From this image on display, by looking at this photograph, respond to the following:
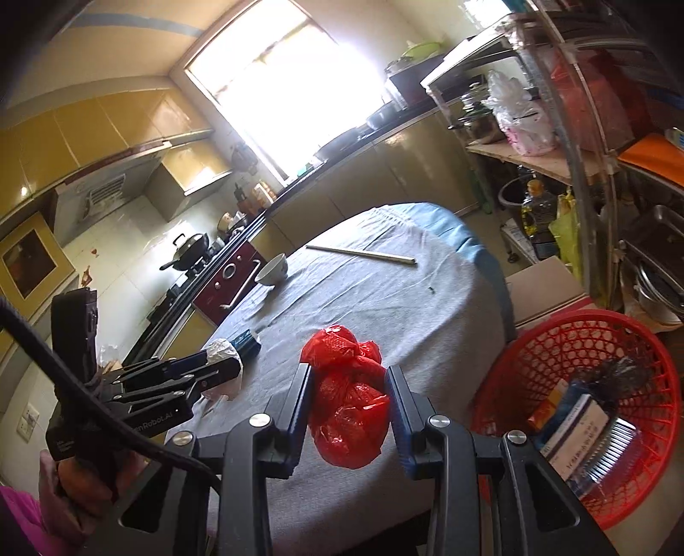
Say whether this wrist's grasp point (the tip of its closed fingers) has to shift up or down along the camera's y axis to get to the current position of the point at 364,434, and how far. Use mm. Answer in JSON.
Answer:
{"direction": "down", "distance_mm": 18}

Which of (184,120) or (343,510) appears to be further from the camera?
(184,120)

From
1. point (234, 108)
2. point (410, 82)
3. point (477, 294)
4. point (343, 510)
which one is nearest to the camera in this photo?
point (343, 510)

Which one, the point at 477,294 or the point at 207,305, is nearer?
the point at 477,294

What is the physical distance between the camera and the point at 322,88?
1605 millimetres

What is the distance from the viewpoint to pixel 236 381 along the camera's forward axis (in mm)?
202

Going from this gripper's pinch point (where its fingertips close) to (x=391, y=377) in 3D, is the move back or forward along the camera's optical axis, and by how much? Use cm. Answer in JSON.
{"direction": "back", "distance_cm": 2.0}

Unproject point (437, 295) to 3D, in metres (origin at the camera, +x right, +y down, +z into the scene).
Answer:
(0.111, -0.008, 0.304)

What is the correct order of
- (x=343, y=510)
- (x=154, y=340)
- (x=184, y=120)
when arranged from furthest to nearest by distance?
(x=184, y=120)
(x=154, y=340)
(x=343, y=510)

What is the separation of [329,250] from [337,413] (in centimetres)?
62.1

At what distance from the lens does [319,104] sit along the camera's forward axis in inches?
66.86

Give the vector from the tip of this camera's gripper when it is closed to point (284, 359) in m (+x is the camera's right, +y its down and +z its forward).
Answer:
(-0.105, 0.061, 0.303)

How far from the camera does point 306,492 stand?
21.4 centimetres

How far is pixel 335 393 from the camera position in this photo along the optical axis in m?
0.112

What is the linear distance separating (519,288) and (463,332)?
30.6 cm

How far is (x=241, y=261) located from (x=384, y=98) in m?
1.433

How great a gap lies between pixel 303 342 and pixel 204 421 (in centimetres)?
28.7

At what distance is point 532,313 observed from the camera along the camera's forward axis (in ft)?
1.280

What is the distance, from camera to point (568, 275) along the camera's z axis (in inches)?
14.64

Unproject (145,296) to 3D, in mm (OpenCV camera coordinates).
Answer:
(-1201, -33, 1241)

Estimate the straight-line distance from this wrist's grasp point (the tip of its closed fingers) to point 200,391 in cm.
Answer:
11.8

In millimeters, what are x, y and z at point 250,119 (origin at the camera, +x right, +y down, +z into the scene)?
(-829, -1582, 1769)

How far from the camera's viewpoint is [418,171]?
139.3 cm

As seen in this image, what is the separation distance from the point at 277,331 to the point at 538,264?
0.565m

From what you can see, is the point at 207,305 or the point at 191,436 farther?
the point at 207,305

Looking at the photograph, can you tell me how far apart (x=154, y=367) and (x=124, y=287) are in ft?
4.811

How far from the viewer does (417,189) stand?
1.460m
